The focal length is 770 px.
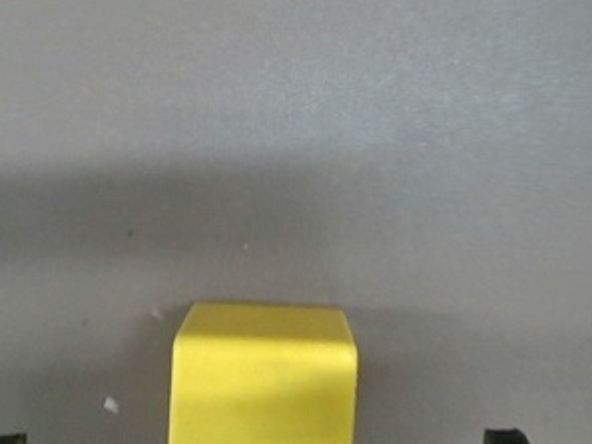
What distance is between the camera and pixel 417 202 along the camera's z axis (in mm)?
249

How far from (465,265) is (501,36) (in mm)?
75

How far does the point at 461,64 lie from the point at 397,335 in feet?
0.295

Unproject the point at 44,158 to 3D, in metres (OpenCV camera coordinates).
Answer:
(-0.080, -0.021, 0.246)

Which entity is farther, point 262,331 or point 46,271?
point 46,271

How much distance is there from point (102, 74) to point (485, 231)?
5.23 inches

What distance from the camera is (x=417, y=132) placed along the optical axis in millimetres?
246

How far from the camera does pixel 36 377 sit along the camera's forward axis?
9.98 inches

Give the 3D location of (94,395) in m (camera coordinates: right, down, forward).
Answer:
(-0.065, 0.056, 0.255)

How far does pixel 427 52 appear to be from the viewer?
0.244 m

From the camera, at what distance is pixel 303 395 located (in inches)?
8.37

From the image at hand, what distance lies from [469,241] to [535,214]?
0.023 metres

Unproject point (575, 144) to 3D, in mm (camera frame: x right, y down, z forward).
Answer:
(90, -25, 247)

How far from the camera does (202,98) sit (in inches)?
9.63

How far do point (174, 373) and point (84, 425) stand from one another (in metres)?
0.060

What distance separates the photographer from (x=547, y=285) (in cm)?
25.2

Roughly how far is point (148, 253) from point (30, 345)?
48 millimetres

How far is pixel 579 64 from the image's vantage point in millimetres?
244

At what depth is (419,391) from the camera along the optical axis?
25.5cm

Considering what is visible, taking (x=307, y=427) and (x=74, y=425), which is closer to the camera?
(x=307, y=427)

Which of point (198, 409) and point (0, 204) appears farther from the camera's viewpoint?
point (0, 204)
